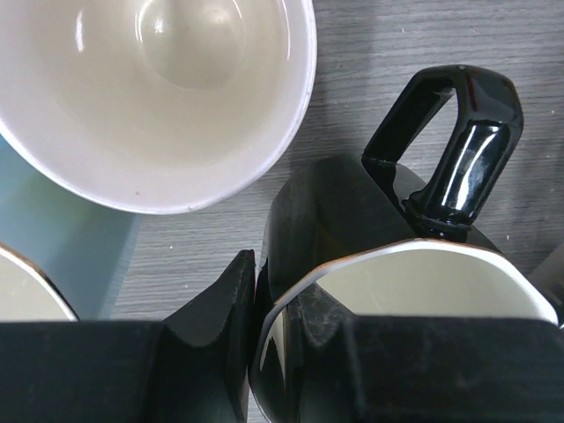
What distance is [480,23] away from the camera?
183 millimetres

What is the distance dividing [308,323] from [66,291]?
0.071 meters

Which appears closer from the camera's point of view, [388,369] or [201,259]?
[388,369]

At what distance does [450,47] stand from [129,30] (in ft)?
0.492

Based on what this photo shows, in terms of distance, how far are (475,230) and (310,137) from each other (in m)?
0.116

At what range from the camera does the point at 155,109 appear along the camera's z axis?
151 millimetres

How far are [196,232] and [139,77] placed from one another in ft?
0.308

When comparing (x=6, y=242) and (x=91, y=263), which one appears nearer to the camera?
(x=6, y=242)

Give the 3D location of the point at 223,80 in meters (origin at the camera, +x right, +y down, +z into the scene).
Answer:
(-0.027, -0.061, 0.176)

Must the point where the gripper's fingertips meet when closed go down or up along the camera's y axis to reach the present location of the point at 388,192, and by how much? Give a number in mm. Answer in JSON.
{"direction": "up", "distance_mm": 24}

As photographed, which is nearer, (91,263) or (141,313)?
(91,263)

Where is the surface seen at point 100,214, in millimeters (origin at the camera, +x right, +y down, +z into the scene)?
(-67, 1, 139)

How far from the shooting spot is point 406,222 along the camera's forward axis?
9.8 cm

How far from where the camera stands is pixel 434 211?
0.328ft

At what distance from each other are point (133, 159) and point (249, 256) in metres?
0.053

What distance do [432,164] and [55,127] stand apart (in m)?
0.185

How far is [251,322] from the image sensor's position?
0.112 meters

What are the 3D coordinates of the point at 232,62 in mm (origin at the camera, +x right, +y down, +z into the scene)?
(-23, -68, 174)

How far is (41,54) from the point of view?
10.0 cm

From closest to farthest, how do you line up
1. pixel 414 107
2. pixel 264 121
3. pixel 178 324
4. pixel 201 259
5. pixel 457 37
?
pixel 178 324
pixel 264 121
pixel 414 107
pixel 457 37
pixel 201 259

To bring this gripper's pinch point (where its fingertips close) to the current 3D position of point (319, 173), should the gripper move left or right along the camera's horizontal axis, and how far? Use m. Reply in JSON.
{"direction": "right", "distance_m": 0.020}

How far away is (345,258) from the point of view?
0.090 metres

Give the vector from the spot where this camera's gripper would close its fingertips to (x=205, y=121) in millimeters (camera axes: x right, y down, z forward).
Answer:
(-24, -55, 1)

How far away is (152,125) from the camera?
5.45 inches

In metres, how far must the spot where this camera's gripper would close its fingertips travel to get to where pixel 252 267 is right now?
0.019

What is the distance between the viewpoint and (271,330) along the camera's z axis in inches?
3.93

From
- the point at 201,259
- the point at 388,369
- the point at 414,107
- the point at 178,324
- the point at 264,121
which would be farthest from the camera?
the point at 201,259
